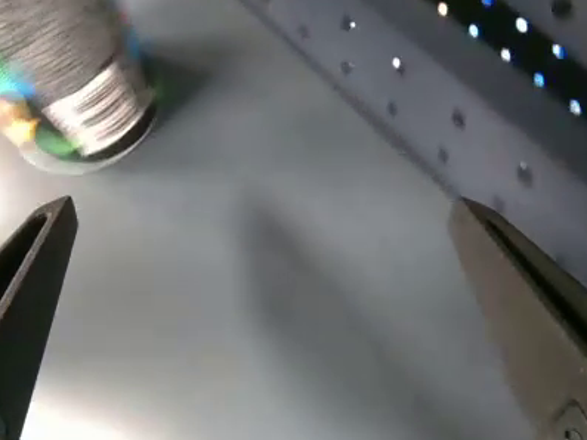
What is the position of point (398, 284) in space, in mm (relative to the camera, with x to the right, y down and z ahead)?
(36, 23, 177)

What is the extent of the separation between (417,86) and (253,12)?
94 millimetres

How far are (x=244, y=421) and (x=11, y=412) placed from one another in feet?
0.308

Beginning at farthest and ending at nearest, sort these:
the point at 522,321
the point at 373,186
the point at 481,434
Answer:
the point at 373,186, the point at 481,434, the point at 522,321

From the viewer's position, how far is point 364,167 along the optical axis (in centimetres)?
19.3

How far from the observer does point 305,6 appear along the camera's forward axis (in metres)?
0.187

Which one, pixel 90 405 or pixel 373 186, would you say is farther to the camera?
pixel 373 186

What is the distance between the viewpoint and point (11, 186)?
0.631 feet

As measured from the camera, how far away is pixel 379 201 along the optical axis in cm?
18.8

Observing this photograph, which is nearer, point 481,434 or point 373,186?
point 481,434

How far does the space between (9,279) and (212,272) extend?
9.4 cm

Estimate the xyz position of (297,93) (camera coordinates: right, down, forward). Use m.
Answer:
(0.001, -0.053, 0.205)

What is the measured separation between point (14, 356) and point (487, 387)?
0.470ft

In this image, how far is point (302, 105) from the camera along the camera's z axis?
20.3 cm

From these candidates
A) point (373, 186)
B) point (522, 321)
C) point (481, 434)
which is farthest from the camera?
point (373, 186)

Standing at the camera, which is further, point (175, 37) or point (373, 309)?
point (175, 37)

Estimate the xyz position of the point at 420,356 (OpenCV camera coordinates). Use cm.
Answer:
(4.2, 4.6, 16.8)

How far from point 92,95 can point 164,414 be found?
0.113 m

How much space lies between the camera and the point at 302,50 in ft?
0.687

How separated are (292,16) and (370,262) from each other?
104 mm

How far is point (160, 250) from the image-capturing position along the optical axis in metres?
0.182

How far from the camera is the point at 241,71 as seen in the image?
20.9cm

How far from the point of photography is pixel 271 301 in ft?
0.574
